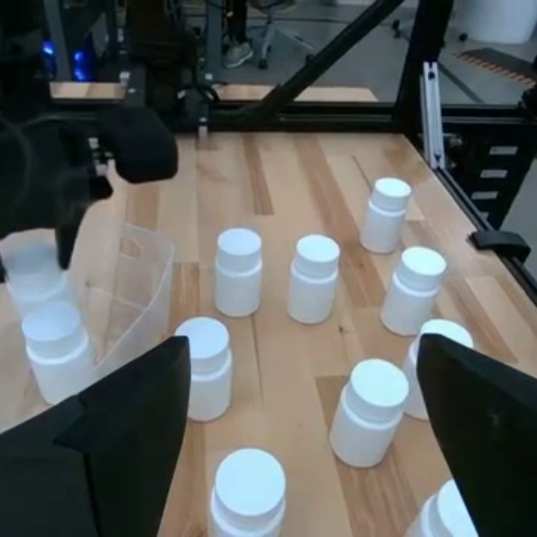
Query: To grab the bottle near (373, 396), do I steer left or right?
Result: right
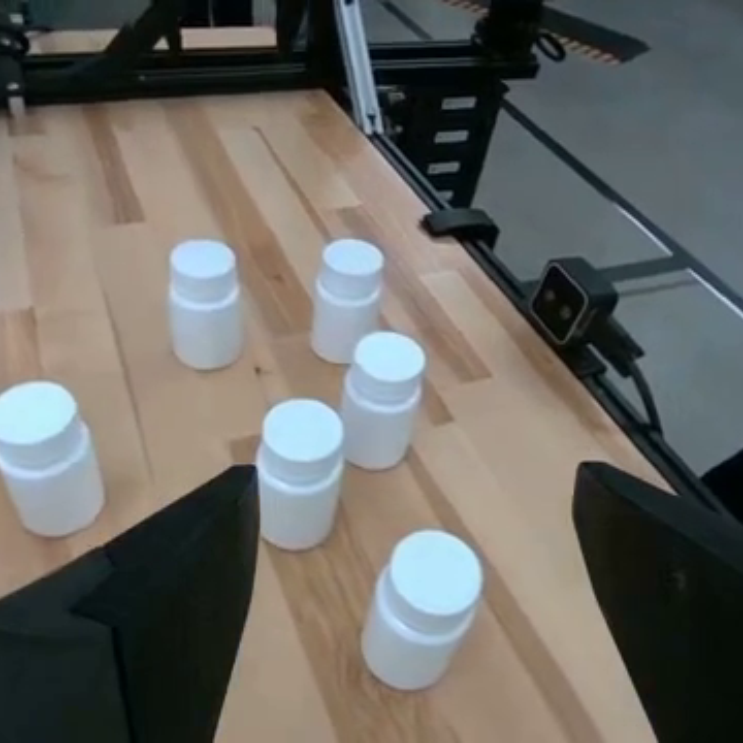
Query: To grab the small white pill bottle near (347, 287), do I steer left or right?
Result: left
